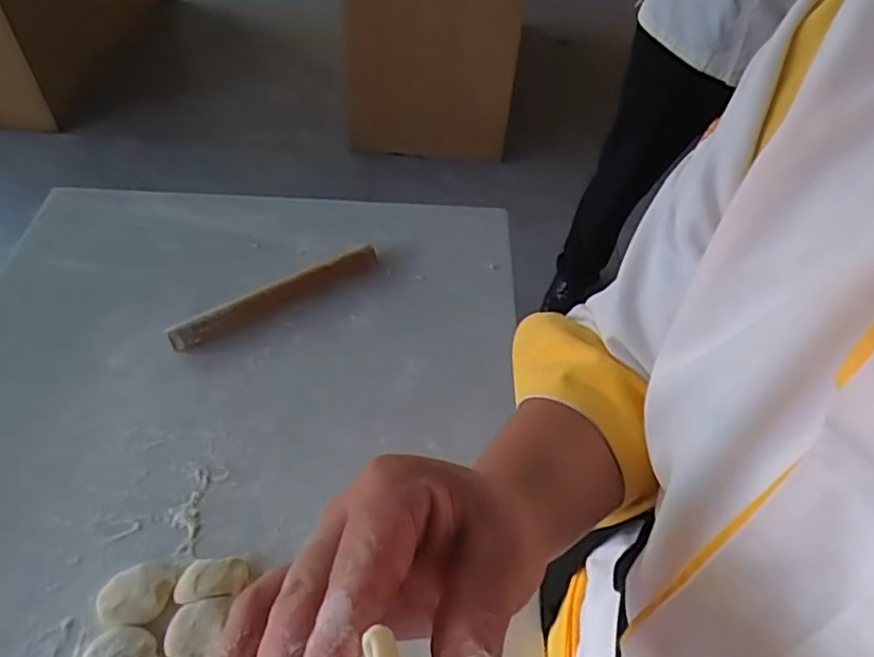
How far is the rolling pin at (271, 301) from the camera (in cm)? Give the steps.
Opposite edges: (170, 343), (375, 250)
True span ≈ 25.3 cm
Span in pixels = √((375 − 170)² + (343 − 250)²) = 225 px
Focal length ≈ 620 px
Distance = focal length × true span ÷ span in pixels = 620 × 25.3 ÷ 225 = 69.7 cm
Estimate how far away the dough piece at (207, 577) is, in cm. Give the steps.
Opposite edges: (175, 586), (250, 573)
True span ≈ 6.2 cm
Span in pixels = √((250 − 175)² + (586 − 573)²) = 76 px
Distance = focal length × true span ÷ span in pixels = 620 × 6.2 ÷ 76 = 50.6 cm
